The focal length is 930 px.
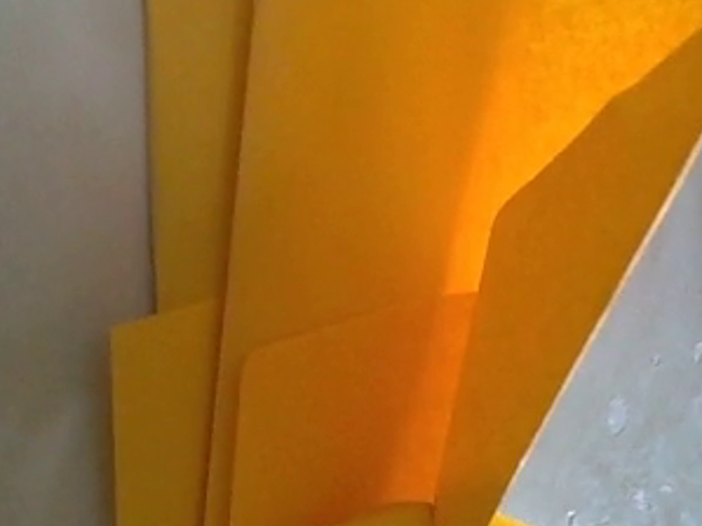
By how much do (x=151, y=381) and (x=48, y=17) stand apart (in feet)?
0.095

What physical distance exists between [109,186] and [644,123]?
0.041 meters

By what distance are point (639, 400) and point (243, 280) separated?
10.3 cm

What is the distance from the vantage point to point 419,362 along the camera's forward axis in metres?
0.092

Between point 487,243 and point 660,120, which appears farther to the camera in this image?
point 487,243

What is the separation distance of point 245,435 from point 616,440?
9.1 cm

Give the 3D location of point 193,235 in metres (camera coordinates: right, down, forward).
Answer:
(-0.013, -0.002, 0.077)

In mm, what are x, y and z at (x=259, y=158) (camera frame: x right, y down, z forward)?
(-7, -9, 77)

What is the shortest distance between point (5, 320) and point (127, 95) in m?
0.019

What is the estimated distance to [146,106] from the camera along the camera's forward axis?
0.073 m

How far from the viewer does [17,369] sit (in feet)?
0.222

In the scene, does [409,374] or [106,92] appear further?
[409,374]

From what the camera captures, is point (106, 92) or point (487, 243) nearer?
point (106, 92)

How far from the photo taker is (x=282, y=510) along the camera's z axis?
8.4 centimetres

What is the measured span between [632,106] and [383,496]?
0.045 m

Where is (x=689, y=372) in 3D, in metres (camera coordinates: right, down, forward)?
(0.066, 0.021, 0.177)

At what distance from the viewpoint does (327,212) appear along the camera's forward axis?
3.21 inches

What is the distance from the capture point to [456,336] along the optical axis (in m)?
0.094

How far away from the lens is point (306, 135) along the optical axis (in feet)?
0.259

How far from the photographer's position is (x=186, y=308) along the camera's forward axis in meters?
0.077

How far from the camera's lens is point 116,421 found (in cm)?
7.4
